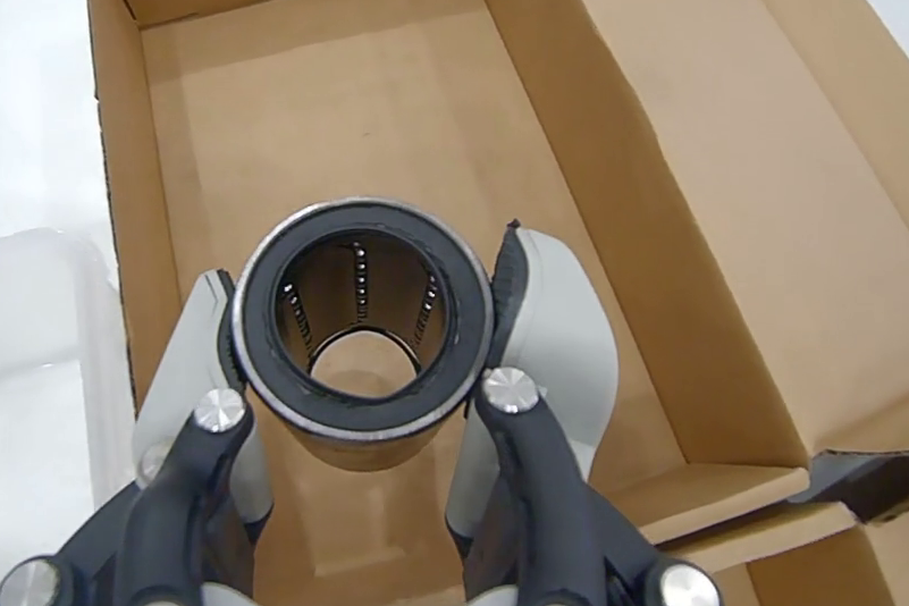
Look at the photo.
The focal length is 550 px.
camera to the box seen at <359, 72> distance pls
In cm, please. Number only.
30.1
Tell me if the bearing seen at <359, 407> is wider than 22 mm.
yep
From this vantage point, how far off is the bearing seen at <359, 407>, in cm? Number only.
10.2
